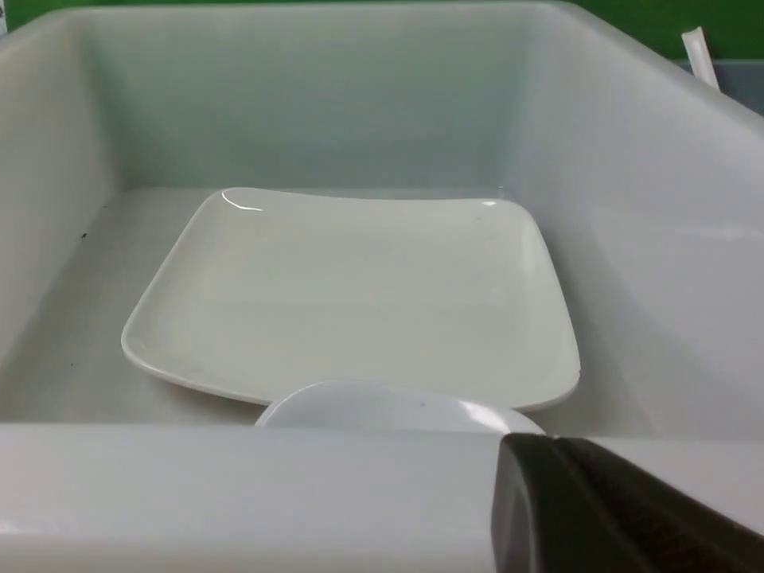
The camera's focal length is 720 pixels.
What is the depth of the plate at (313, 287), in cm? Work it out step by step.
Real span ≈ 25.3 cm
Edges: (145, 290), (566, 309)
Span in the image = sqrt((566 - 145)^2 + (309 - 290)^2) = 421 px
Distance = focal length * real span / span in the image = 720 * 25.3 / 421 = 43.3 cm
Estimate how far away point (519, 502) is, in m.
0.100
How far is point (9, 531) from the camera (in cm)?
14.0
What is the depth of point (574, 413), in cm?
36.3
